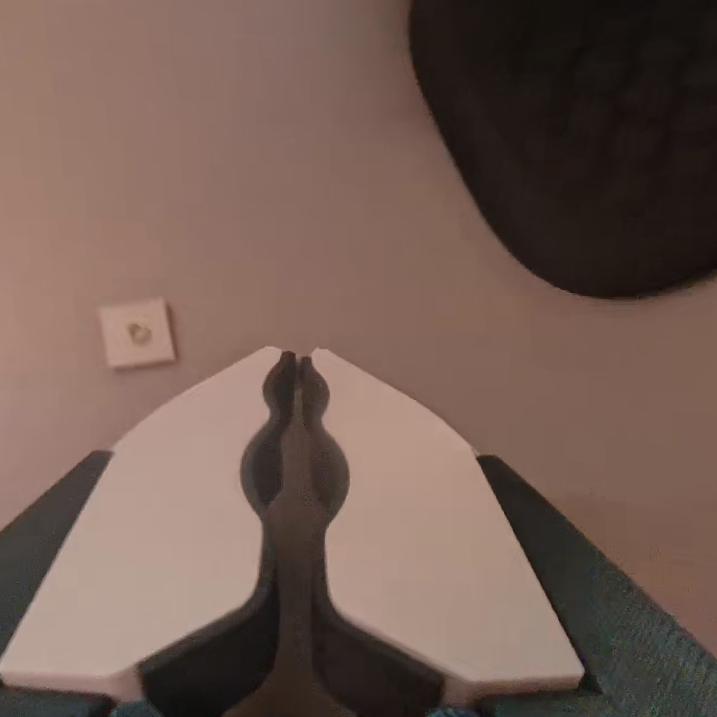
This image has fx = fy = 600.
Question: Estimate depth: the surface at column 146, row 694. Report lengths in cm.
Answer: 5.8

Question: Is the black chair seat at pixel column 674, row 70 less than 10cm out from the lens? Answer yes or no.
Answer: no

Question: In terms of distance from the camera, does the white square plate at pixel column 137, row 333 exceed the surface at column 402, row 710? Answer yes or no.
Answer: yes

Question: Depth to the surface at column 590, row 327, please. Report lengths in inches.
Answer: 7.4

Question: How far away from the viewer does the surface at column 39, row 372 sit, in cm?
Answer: 14.2

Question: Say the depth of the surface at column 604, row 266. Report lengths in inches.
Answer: 7.1

